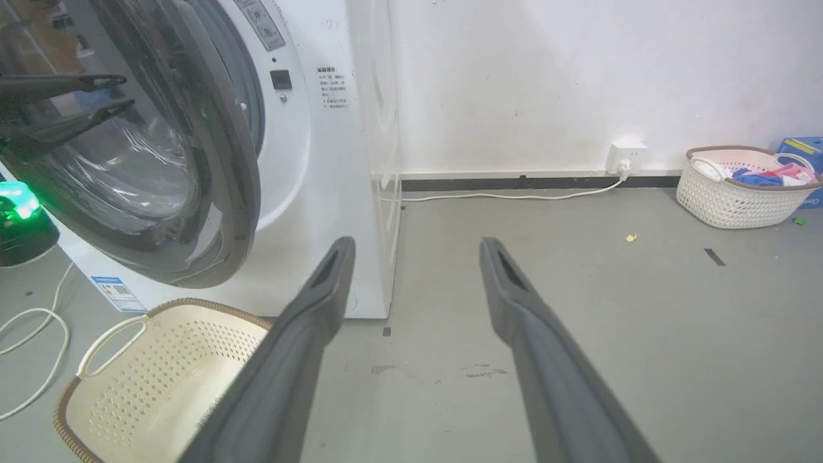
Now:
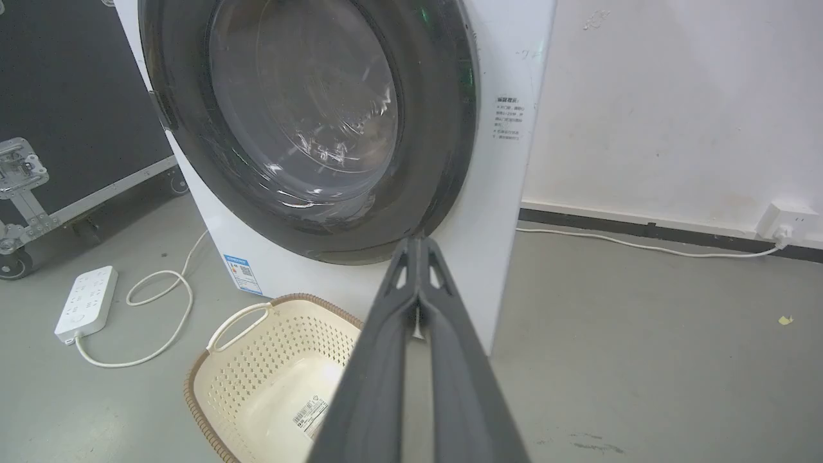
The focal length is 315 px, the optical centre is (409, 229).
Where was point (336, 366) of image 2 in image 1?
[239, 365]
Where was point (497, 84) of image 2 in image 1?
[313, 55]
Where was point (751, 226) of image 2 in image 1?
[601, 165]
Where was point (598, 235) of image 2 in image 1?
[482, 194]
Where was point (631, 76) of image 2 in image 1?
[481, 44]
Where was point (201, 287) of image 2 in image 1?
[77, 319]
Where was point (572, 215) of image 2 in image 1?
[457, 179]
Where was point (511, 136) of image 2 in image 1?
[340, 104]
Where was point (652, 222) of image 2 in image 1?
[523, 175]
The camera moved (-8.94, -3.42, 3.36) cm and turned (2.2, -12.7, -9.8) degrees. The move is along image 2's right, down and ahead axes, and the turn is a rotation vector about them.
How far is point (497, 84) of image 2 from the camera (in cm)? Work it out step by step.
Match in image 1: (313, 55)
Lens distortion: small
With the camera's turn undone = (313, 55) rotated by (-2.2, 12.7, 9.8) degrees = (414, 68)
Parallax in x = 414 - 497 = -83 px
Pixels from centre = 414 - 409 = 5 px
Depth = (focal length * move right - pixels from centre * move ahead) / parallax = (315 * (-8.94) - 5 * 3.36) / (-83) = (-2816.1 - 16.8) / (-83) = -2832.9 / (-83) = 34.1 cm
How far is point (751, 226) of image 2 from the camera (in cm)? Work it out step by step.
Match in image 1: (601, 165)
Lens distortion: too large to triangulate
Estimated depth: about 81.4 cm
